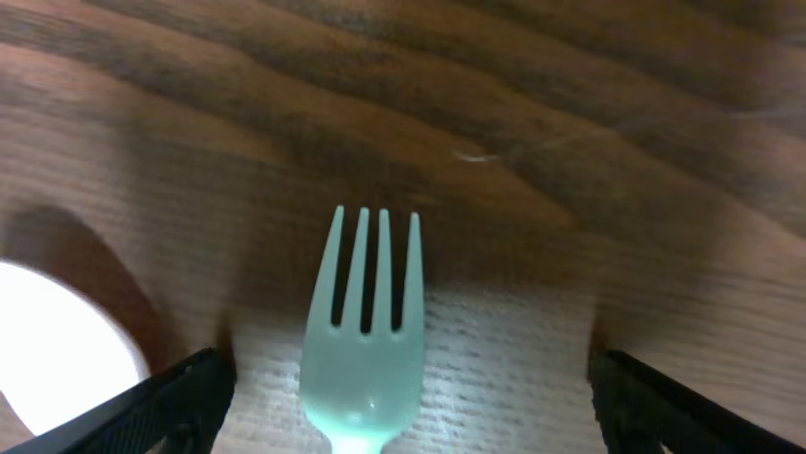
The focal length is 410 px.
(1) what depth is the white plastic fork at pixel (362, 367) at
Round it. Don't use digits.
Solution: Eight centimetres
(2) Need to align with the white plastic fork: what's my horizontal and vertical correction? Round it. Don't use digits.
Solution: Left by one centimetre, up by one centimetre
